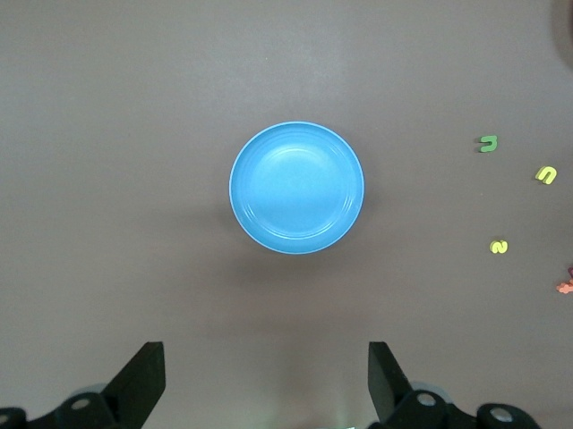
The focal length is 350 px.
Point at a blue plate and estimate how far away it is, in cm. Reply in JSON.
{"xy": [297, 179], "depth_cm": 52.4}
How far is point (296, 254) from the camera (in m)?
0.558
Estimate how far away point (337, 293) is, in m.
0.575
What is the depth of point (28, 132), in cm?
50.4
